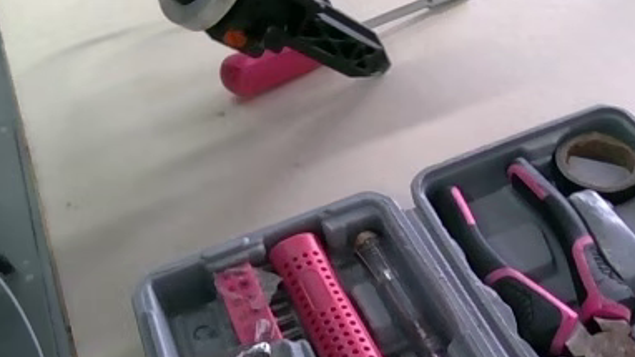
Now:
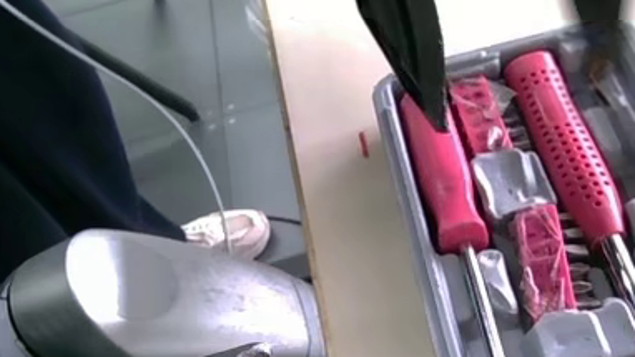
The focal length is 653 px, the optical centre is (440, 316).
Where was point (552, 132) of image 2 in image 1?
[319, 319]
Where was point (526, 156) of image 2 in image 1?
[296, 346]
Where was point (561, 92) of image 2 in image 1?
[325, 273]
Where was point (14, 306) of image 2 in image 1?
out of view
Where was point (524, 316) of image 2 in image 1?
out of view
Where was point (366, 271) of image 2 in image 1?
out of view
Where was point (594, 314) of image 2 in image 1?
out of view
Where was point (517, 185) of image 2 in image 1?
out of view
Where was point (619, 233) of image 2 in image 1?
out of view
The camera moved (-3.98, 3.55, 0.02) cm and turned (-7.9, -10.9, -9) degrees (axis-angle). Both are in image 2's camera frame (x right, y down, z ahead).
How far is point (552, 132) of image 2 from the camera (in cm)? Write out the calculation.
Match in image 1: (319, 319)
Lens distortion: small
Without the rotation = (319, 319) rotated by (7.9, 10.9, 9) degrees = (452, 220)
Disparity in x = 452 - 552 = -100 px
Pixels from centre = 452 - 440 = 12 px
Depth = (focal length * move right - pixels from centre * move ahead) / disparity = (653 * (-3.98) - 12 * 0.02) / (-100) = (-2598.94 - 0.24) / (-100) = -2599.18 / (-100) = 26.0 cm
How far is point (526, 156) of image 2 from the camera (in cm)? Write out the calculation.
Match in image 1: (296, 346)
Lens distortion: small
Without the rotation = (296, 346) rotated by (7.9, 10.9, 9) degrees = (426, 243)
Disparity in x = 426 - 526 = -100 px
Pixels from centre = 426 - 440 = -14 px
Depth = (focal length * move right - pixels from centre * move ahead) / disparity = (653 * (-3.98) - (-14) * 0.02) / (-100) = (-2598.94 - (-0.28)) / (-100) = -2598.66 / (-100) = 26.0 cm
